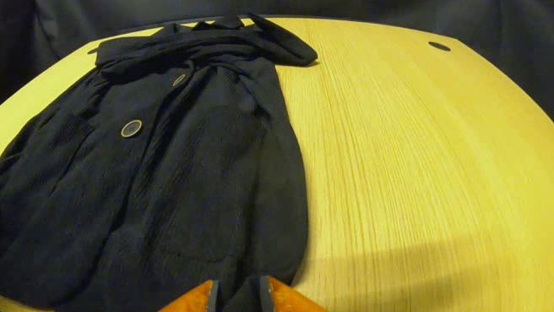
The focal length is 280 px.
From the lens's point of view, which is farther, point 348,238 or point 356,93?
point 356,93

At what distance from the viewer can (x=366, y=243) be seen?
16.2cm

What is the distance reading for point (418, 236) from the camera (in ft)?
0.54

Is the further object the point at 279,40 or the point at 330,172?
the point at 279,40

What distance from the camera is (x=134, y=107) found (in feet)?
0.88

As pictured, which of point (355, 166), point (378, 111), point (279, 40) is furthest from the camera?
point (279, 40)

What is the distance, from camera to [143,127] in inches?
8.92

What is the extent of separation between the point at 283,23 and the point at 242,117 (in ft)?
1.62

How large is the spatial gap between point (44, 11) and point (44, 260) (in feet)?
3.60

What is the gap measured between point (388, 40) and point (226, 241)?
22.73 inches

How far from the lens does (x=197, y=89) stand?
0.923 feet

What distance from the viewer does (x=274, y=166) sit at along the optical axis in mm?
207

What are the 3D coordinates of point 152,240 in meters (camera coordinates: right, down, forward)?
(-0.075, 0.057, 0.149)

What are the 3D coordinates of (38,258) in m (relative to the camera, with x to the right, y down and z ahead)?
(-0.165, 0.077, 0.127)

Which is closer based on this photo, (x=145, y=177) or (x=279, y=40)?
(x=145, y=177)

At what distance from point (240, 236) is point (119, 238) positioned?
0.260 ft

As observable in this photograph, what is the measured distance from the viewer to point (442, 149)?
237 mm

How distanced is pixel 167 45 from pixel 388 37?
466 millimetres

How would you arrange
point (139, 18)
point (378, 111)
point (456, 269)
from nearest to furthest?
point (456, 269) → point (378, 111) → point (139, 18)

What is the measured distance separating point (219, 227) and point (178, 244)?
28 mm

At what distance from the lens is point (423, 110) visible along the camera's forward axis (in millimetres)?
293

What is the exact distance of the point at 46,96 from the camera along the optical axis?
1.150 feet

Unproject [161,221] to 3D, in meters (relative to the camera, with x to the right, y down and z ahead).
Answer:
(-0.072, 0.046, 0.160)
